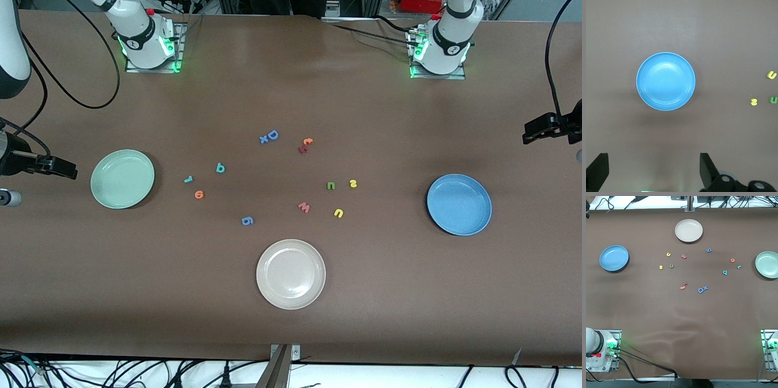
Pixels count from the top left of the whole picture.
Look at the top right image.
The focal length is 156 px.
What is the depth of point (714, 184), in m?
0.100
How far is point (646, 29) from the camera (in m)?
0.498
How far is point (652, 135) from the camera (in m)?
0.589
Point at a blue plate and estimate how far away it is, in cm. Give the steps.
Pixel: (666, 80)
Opposite edges: (636, 81), (695, 81)
Size in pixels = 695 - 636 = 59 px
True size ~ 19.7 cm
Depth = focal length * true size / size in pixels = 156 * 19.7 / 59 = 52.1 cm
